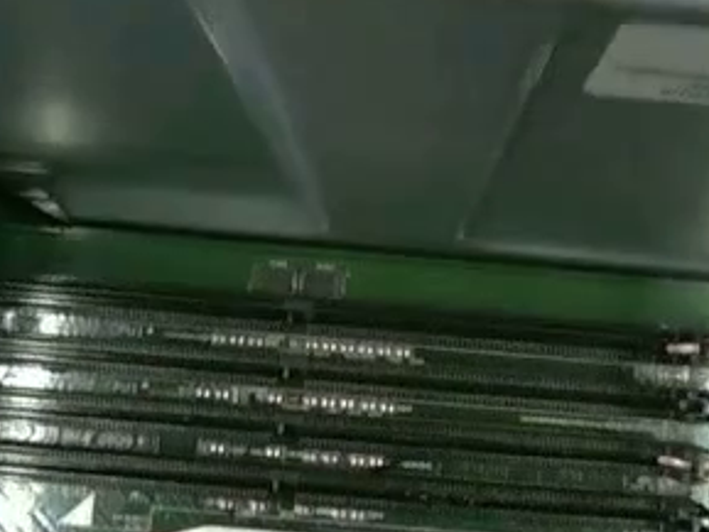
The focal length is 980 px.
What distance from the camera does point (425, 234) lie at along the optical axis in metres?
0.161

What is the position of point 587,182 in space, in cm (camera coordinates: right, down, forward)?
(2.7, -1.0, 11.4)

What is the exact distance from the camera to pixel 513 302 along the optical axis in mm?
178

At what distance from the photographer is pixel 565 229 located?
148mm

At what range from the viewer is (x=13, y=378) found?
180 mm

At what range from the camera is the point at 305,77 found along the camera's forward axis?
8.8 cm

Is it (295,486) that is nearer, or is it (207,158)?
(207,158)

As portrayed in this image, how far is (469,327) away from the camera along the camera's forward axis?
0.582 feet

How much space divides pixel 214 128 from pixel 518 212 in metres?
0.047

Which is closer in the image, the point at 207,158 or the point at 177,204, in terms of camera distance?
the point at 207,158

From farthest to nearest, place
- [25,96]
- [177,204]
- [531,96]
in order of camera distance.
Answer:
[177,204]
[25,96]
[531,96]

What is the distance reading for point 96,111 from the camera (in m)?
0.113

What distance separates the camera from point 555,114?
89 mm

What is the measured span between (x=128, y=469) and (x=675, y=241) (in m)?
0.104

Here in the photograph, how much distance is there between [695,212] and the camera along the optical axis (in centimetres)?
12.3

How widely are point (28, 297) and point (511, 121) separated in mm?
117

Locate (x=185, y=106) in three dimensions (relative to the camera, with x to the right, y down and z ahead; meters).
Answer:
(-0.018, -0.016, 0.105)

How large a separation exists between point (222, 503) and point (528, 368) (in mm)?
61

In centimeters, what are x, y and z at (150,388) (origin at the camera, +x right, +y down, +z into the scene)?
(-3.7, 2.3, 17.9)

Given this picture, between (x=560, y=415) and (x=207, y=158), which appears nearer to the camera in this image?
(x=207, y=158)

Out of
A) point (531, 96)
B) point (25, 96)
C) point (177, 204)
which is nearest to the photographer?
point (531, 96)

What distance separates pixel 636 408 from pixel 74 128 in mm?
108

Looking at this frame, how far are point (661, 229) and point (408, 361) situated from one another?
0.056 m
